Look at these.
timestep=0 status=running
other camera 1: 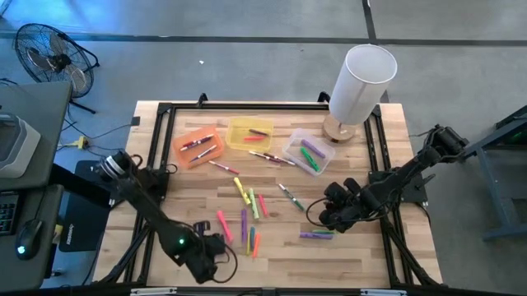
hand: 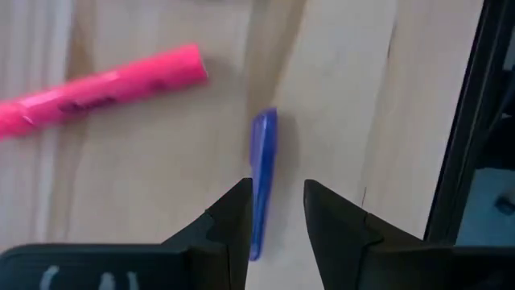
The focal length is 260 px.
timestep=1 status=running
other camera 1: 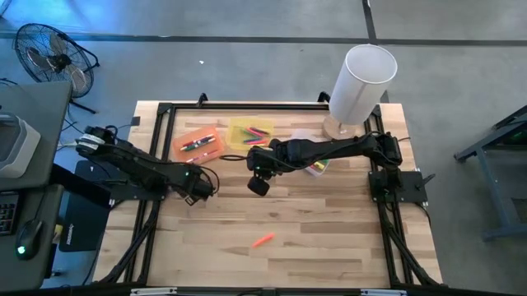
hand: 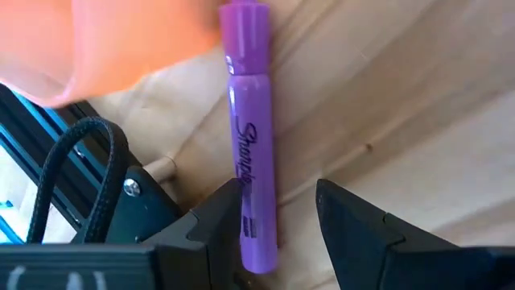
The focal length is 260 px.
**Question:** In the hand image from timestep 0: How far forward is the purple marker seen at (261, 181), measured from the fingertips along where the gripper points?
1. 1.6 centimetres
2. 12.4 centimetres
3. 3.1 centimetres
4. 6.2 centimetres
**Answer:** 3. 3.1 centimetres

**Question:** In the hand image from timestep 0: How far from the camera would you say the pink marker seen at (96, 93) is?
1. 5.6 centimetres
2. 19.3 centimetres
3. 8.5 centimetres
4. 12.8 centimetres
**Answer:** 4. 12.8 centimetres

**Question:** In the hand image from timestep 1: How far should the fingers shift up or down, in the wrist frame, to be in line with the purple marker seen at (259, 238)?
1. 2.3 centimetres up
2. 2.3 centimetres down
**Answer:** 2. 2.3 centimetres down

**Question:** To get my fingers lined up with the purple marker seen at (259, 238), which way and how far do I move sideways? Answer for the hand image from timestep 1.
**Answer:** 1.0 centimetres to the left

